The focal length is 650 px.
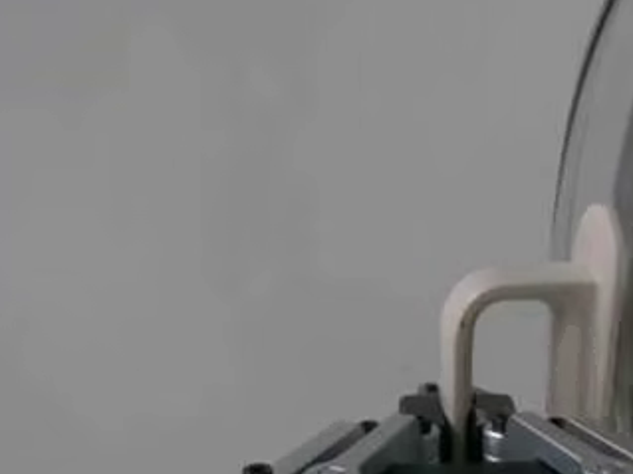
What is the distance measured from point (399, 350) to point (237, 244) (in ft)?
0.505

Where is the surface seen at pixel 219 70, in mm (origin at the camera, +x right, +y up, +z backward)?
(-71, 126, -514)

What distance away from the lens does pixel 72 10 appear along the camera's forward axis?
1.728 feet

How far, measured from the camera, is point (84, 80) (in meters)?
0.533

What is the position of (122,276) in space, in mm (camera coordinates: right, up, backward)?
(-152, -32, -551)

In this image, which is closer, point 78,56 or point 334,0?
point 334,0

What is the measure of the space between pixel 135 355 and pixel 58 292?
0.080 metres

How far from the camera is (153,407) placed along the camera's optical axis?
0.561m

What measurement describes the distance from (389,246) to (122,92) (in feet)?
0.779

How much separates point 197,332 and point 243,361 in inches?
1.72

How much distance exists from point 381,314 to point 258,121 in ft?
0.582

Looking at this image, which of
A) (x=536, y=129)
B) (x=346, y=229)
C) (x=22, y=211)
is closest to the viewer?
(x=536, y=129)

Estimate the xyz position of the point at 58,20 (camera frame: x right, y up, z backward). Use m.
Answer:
(-0.192, 0.163, -0.530)

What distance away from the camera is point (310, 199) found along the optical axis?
516mm

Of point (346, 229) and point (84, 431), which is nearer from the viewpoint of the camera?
point (346, 229)

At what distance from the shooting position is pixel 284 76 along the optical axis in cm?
50.6

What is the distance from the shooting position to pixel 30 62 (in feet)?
1.766

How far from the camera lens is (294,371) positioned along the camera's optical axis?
0.537m

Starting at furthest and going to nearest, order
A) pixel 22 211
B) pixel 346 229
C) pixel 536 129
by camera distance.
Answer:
pixel 22 211
pixel 346 229
pixel 536 129

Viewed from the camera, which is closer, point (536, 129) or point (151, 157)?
point (536, 129)

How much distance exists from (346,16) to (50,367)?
0.370 metres

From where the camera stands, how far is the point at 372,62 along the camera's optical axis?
0.492 metres

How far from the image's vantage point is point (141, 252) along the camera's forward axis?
54.5 cm
